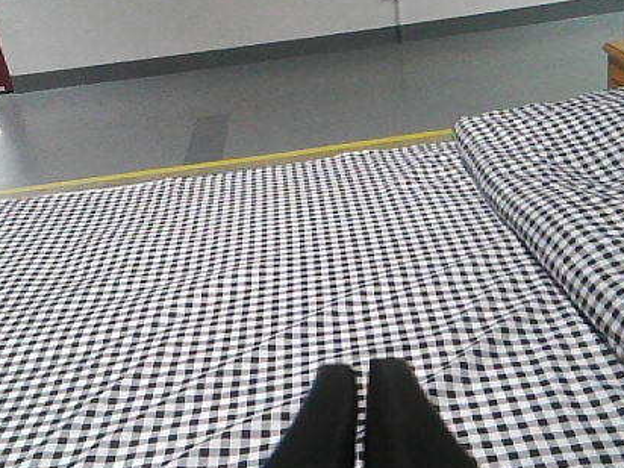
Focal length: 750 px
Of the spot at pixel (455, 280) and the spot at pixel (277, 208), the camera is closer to the spot at pixel (455, 280).
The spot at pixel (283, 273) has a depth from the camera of 113 cm.
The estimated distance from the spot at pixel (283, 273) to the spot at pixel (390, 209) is 25 cm.
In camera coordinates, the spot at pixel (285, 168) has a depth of 154 cm.
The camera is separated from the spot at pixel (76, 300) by 116 cm.
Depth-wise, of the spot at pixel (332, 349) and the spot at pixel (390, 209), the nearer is the spot at pixel (332, 349).
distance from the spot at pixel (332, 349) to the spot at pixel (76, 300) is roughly 44 cm
